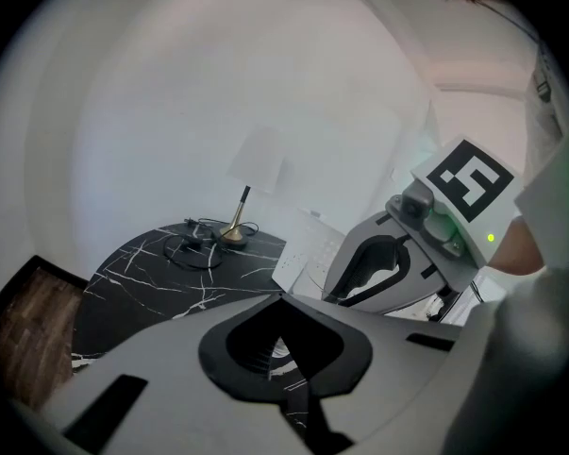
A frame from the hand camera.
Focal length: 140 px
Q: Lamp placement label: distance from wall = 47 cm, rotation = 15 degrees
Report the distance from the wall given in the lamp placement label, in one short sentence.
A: The label gives a distance from the wall of 47 cm.
Q: Not the pixel distance, the real one: how far is the spot at 301,255 from the point at 356,260?
A: 20.7 centimeters
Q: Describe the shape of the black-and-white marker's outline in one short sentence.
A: The marker's outline is square.
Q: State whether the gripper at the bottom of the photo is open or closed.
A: The gripper is open.
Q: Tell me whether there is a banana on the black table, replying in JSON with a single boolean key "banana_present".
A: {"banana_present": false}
Q: In this picture, how far from the camera is the spot at 301,255?
A: 33.2 centimeters
